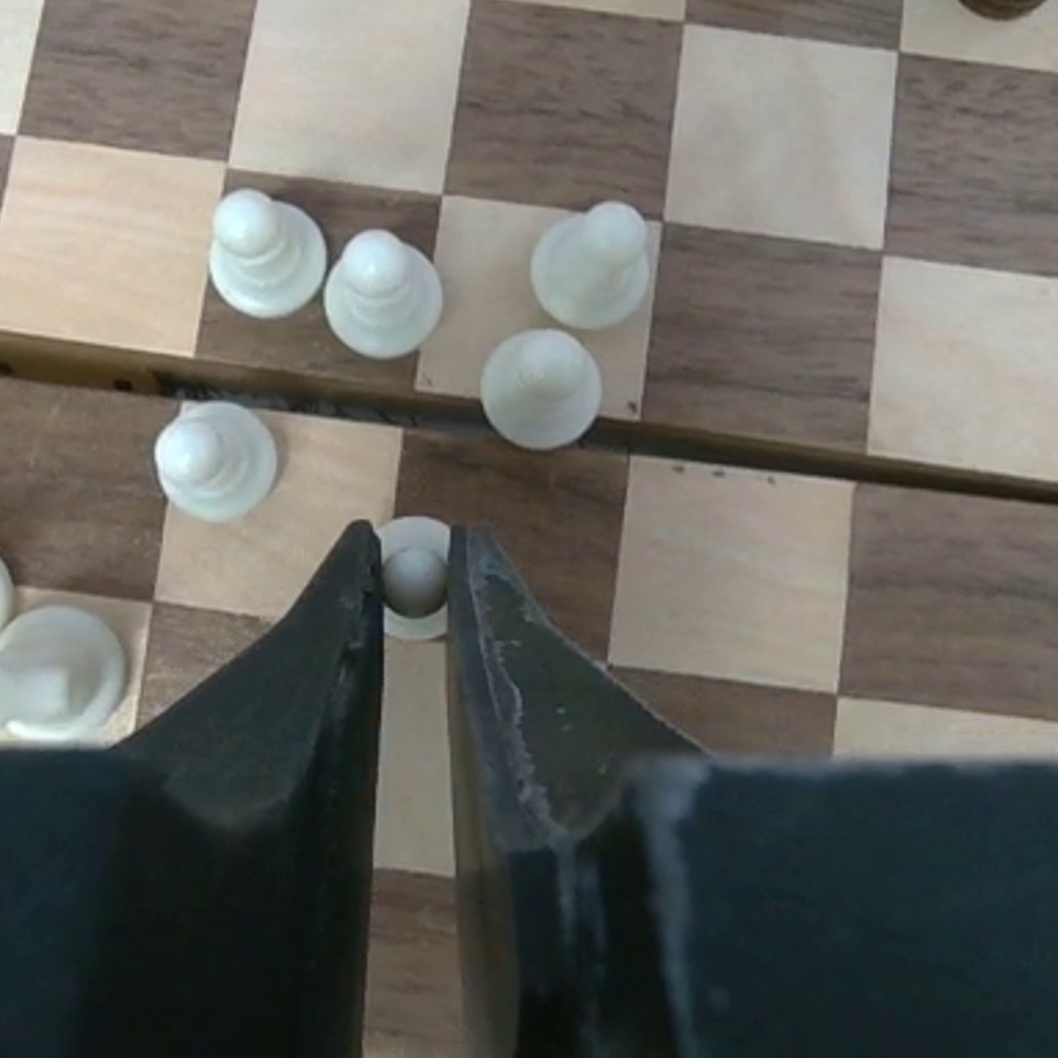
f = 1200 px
<question>Jaw opening for the cream-white pawn at <540, 379> in cm? Format: JSON</question>
<answer>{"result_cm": 1.6}</answer>
<question>distance from camera to the checkered wooden board at <832, 617> in cm? Format: JSON</question>
<answer>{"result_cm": 15.9}</answer>
